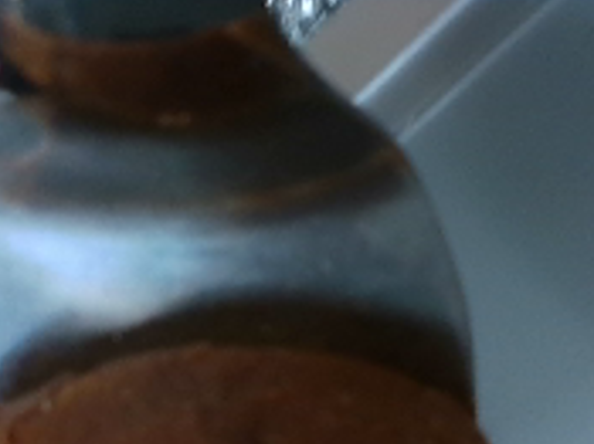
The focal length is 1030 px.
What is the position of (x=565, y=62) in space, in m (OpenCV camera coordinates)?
(0.043, -0.026, 0.166)

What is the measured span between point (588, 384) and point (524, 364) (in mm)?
14

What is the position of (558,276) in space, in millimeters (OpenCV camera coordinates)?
(48, 10, 187)

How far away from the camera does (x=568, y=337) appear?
0.19 meters

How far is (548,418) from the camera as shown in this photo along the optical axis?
0.667 feet

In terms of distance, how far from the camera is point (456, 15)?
0.536ft

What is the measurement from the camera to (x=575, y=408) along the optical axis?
0.20 m

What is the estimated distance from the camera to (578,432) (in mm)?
205

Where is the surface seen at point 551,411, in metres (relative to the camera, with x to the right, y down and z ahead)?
(0.050, 0.038, 0.202)

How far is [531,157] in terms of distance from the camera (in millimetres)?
175

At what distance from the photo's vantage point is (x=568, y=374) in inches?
7.78

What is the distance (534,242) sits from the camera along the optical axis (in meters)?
0.18

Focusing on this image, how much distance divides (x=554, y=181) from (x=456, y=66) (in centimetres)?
2.8

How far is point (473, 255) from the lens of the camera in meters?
0.18
